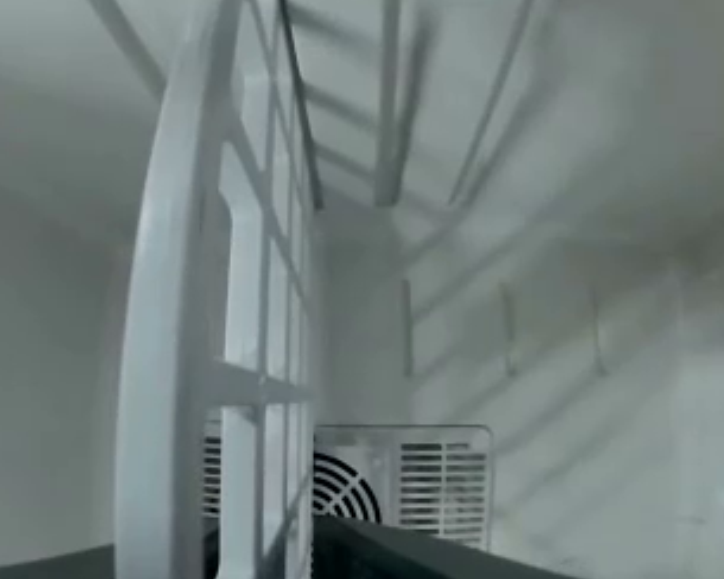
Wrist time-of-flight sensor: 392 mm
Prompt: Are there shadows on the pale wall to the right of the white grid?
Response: Yes, there are.

Prompt: I'd like the distance from the camera to the spot at pixel (79, 93). Answer in inches. Reply in plain English.
Response: It's about 3.9 inches away.

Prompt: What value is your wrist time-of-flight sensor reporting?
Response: 392 mm

Prompt: Find the distance between the vent grille @ (426, 473) and the camera. Answer in inches. Reply in plain English.
Response: Approximately 6.8 inches.

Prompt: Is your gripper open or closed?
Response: I can't tell, because the dark shapes at the bottom edge don't clearly show whether the gripper is open or closed.

Prompt: From this vantage point, how far off is the spot at pixel (573, 143)? Answer in inches. Reply in plain English.
Response: I'd say 6.1 inches.

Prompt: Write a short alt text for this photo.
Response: A white grid stands on edge inside a pale, ridged compartment with a slotted vent panel at the back.

